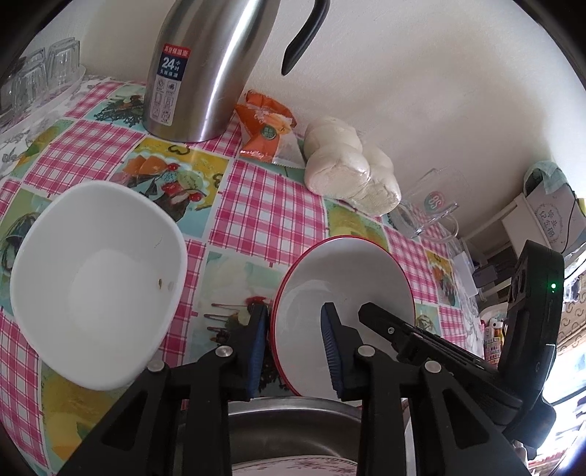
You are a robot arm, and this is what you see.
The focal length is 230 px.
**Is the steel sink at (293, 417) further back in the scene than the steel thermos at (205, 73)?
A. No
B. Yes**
A. No

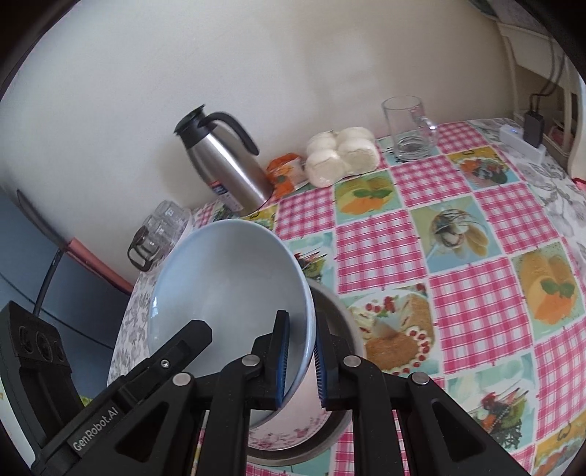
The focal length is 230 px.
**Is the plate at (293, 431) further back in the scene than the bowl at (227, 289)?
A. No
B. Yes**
B. Yes

